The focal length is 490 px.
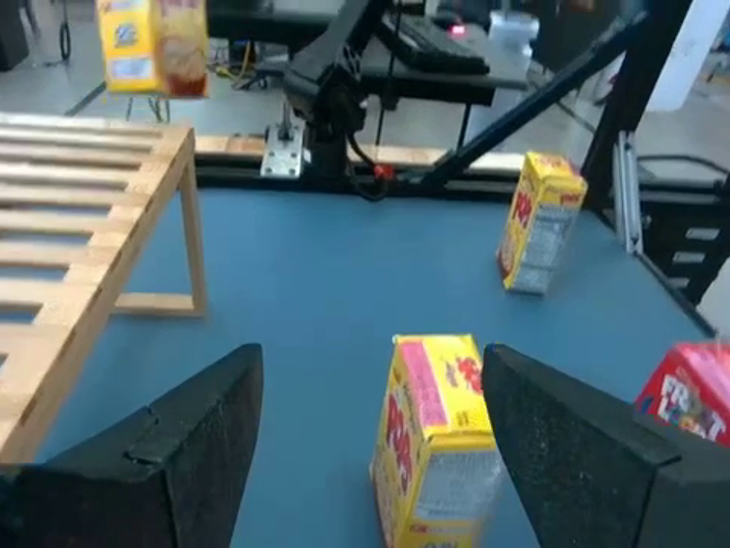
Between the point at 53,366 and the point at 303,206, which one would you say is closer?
the point at 53,366

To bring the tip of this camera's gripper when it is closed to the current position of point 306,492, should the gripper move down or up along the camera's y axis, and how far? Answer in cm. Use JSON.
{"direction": "down", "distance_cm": 12.0}

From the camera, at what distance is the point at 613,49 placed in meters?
0.582

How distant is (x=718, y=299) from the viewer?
2.132m

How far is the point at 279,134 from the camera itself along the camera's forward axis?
2.420 ft

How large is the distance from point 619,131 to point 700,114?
447.5 cm

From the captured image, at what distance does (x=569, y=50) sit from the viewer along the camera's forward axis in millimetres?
4041

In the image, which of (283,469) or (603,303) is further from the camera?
(603,303)

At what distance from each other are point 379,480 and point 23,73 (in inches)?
176.48

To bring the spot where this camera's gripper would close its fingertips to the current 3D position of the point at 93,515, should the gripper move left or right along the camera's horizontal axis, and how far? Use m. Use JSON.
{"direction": "left", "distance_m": 0.027}

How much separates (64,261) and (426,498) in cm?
19.4

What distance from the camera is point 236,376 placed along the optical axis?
0.277 feet

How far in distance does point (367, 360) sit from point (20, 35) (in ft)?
15.952

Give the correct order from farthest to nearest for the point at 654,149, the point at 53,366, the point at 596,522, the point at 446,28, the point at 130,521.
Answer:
the point at 654,149
the point at 446,28
the point at 53,366
the point at 596,522
the point at 130,521

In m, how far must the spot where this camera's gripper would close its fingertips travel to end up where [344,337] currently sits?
0.327

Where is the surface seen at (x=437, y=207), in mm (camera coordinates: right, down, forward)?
(92, -86, 651)

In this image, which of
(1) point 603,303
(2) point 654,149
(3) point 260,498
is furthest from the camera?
(2) point 654,149

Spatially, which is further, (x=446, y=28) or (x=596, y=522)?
(x=446, y=28)

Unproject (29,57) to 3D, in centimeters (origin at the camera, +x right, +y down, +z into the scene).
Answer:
(-278.2, -179.9, 386.7)

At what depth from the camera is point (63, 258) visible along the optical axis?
20.5 cm

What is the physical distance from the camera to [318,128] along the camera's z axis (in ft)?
2.021

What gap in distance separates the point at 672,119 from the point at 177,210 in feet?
14.927

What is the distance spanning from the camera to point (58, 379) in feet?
0.535

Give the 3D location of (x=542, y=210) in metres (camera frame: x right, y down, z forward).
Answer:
(0.161, -0.058, 0.463)

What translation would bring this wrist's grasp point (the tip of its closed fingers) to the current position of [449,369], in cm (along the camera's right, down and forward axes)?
(3.8, 2.5, 12.9)

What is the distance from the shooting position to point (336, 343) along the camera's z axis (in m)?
0.425

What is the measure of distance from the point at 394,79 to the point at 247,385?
0.989 m
